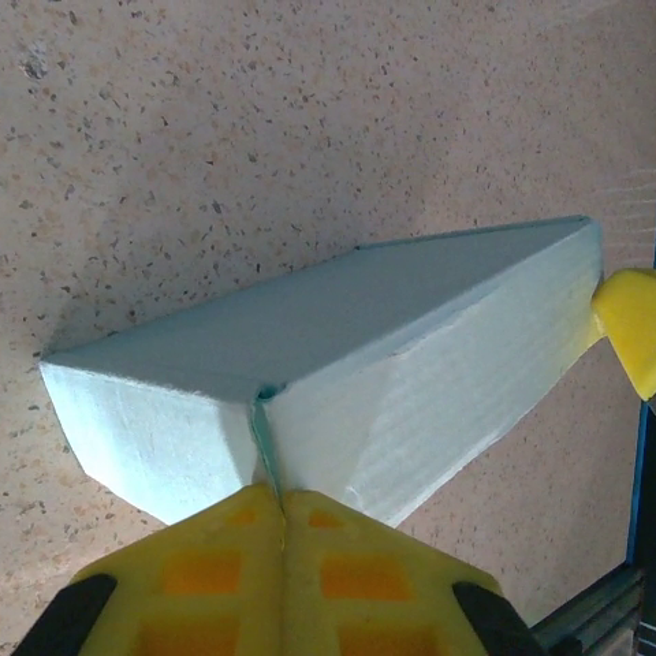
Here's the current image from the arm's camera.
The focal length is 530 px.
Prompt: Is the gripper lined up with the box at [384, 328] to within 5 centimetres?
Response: yes

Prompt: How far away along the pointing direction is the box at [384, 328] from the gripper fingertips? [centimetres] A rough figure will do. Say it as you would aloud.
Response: three centimetres

